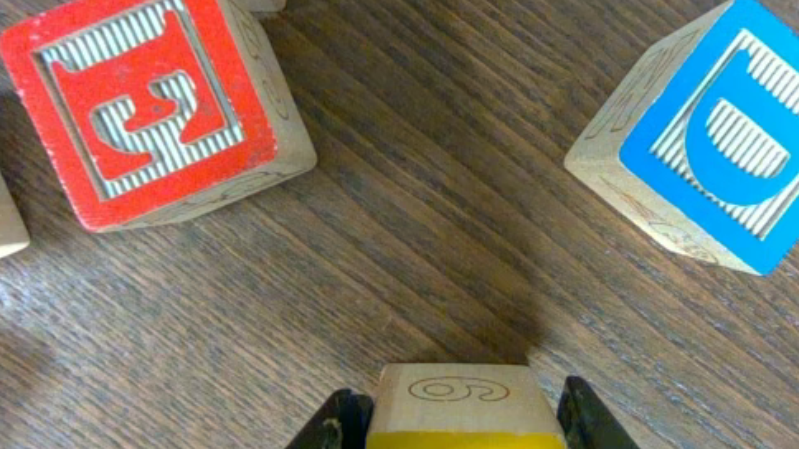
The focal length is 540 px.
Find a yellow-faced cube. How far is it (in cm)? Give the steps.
Position in the image: (466, 448)
Edge pixels: (367, 444), (565, 444)
Size in pixels = 565 - 367 = 198 px
Actual size: about 2.8 cm
Depth = focal length * actual size / size in pixels = 540 * 2.8 / 198 = 7.6 cm
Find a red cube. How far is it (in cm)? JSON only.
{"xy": [142, 65], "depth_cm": 7.3}
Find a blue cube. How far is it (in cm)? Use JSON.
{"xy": [730, 136], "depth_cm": 7.7}
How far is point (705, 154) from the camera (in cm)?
7.7
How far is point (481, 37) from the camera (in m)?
0.105
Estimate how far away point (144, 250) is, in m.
0.106
